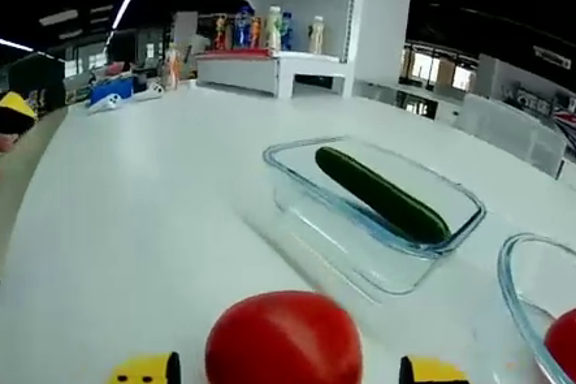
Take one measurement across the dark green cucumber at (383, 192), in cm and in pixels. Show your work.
Physical size ≈ 3.2 cm
Edges: (372, 209), (391, 182)
Size in the image = √((391 - 372)² + (209 - 182)²) = 33 px
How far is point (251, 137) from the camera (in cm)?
48.4
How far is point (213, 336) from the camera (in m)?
0.106
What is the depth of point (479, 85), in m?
4.784
